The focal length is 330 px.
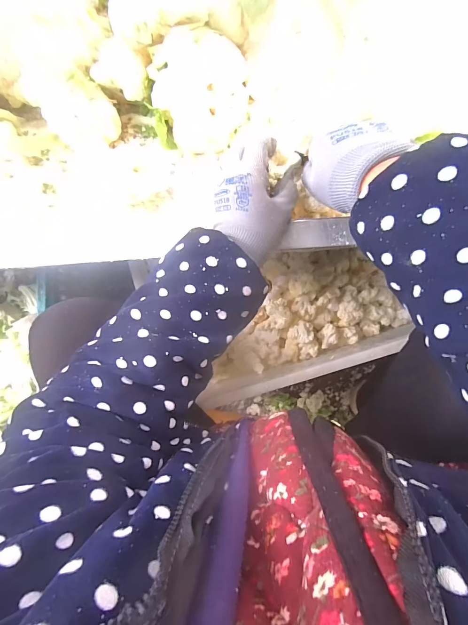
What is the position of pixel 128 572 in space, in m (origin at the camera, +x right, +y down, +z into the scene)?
(-0.045, 0.110, 0.140)

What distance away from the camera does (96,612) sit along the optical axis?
0.123m

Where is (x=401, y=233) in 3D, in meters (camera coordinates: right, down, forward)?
(0.106, -0.050, 0.207)

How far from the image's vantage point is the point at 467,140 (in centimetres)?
19.5

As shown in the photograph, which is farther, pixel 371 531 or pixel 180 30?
pixel 180 30

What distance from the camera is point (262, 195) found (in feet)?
0.946

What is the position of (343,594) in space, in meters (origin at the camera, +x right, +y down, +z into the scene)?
(0.043, 0.111, 0.130)

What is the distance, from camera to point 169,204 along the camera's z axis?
433 millimetres

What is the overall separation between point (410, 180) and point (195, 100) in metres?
0.293

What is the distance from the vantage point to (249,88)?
1.264ft

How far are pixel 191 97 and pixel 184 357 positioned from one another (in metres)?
0.309

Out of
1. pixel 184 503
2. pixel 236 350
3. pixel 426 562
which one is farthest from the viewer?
pixel 236 350

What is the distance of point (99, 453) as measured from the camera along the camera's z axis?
21.9 cm

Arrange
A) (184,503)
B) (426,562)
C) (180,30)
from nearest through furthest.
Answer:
(426,562)
(184,503)
(180,30)

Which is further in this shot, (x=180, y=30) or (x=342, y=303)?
(x=342, y=303)

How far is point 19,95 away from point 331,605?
58.5 centimetres

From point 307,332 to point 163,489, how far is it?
16.73 inches

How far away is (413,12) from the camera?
38.6cm

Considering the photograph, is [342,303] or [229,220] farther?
[342,303]

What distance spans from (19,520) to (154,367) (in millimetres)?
118

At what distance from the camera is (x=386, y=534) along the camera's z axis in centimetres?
14.3

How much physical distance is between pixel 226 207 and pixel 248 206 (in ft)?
0.071

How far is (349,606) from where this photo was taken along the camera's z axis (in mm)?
126
